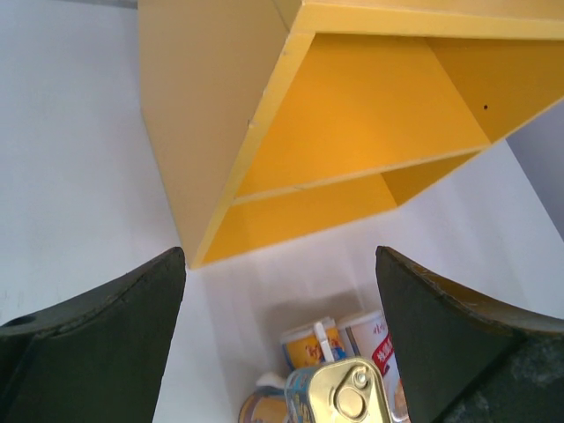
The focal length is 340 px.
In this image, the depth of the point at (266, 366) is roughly 39.5 cm.
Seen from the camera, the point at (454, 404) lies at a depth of 8.0 cm.
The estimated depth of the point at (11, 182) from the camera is 38.0 cm.
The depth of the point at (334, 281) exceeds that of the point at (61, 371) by 40.2 cm.
